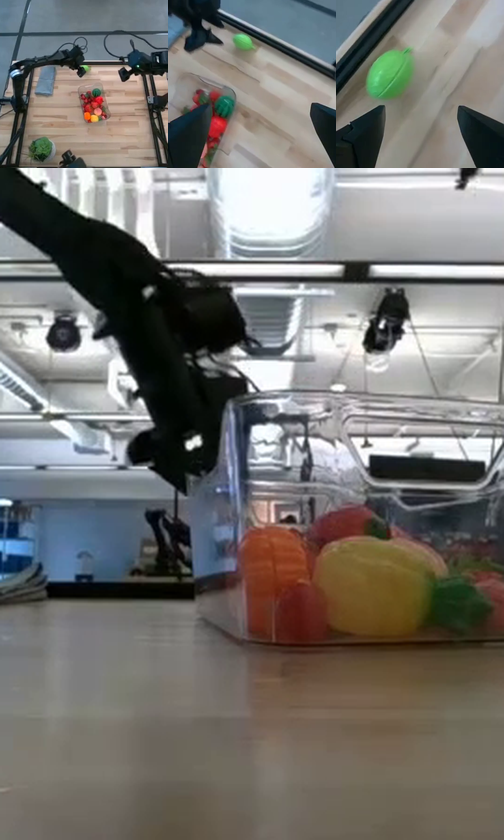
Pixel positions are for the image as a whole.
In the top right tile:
1. Could you work out the full three-part move from my fingertips to the black frame rail at (351,70), in centimetres?
left 8.8 centimetres / up 0.5 centimetres / forward 10.3 centimetres
2. Could you work out the full three-part move from my fingertips to the smooth green fruit at (389,74), in centimetres?
left 3.1 centimetres / up 0.8 centimetres / forward 7.1 centimetres
